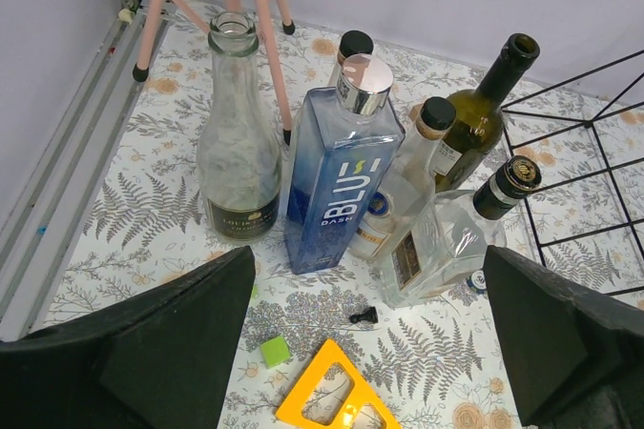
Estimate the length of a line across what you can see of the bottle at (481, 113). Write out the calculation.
Actual span ≈ 6.3 cm
Edges: (447, 98), (503, 123)
Span in pixels = √((503 − 447)² + (123 − 98)²) = 61 px
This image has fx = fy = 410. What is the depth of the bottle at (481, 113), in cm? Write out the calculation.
Depth = focal length × actual span ÷ span in pixels = 410 × 6.3 ÷ 61 = 42.3 cm
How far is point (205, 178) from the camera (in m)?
0.377
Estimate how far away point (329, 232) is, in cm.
39.8
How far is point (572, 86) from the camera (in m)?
0.812
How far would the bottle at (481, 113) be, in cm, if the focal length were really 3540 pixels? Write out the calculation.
Depth = focal length × actual span ÷ span in pixels = 3540 × 6.3 ÷ 61 = 365.6 cm
